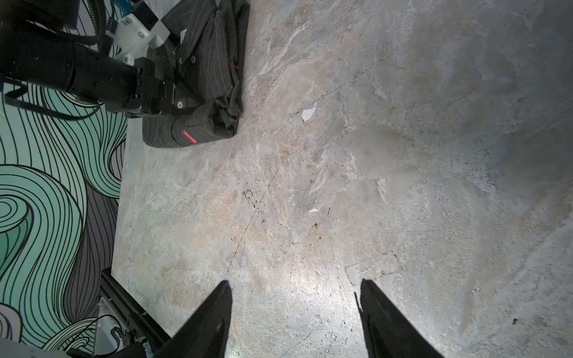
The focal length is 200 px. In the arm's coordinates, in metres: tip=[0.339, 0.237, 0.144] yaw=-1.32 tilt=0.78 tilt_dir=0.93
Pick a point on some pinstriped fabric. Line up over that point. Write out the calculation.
Pinstriped fabric: pixel (209, 52)
Spot straight below the gripper: (359, 240)
Gap right in the picture ~ -0.211 m
Gap up in the picture ~ 0.257 m
Picture right, in the arm's axes = (cos(yaw), sin(yaw)) = (cos(-1.32), sin(-1.32)) = (0.248, -0.969)
Picture up, in the arm's axes = (-sin(yaw), cos(yaw)) = (0.969, 0.248)
Move = gap right * picture right + gap up * picture up = -0.211 * (0.248, -0.969) + 0.257 * (0.969, 0.248) = (0.197, 0.268) m
Target = tip + move = (0.339, 0.237) + (0.197, 0.268) = (0.536, 0.505) m
Length of the move = sqrt(0.197**2 + 0.268**2) = 0.333 m
Lined up already (within 0.02 m)? 0.333 >= 0.02, so no
